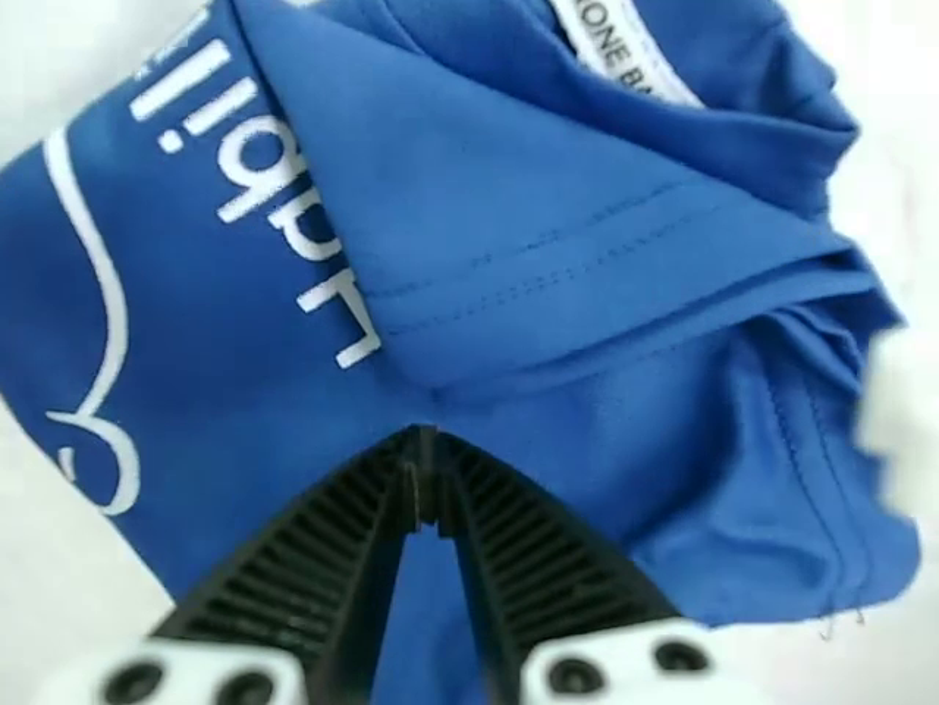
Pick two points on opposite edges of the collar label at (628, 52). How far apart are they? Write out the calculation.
True span: about 1.0 cm
Endpoints: (598, 73), (651, 37)
Span in the image = sqrt((651 - 598)^2 + (73 - 37)^2) = 64 px
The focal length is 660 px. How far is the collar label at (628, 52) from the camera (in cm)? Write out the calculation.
Depth = focal length * true span / span in the image = 660 * 1.0 / 64 = 10.3 cm
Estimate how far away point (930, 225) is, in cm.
13.7
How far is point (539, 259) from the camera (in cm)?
11.5
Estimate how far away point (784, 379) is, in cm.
13.6
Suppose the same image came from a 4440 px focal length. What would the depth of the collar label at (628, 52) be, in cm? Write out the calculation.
Depth = focal length * true span / span in the image = 4440 * 1.0 / 64 = 69.4 cm
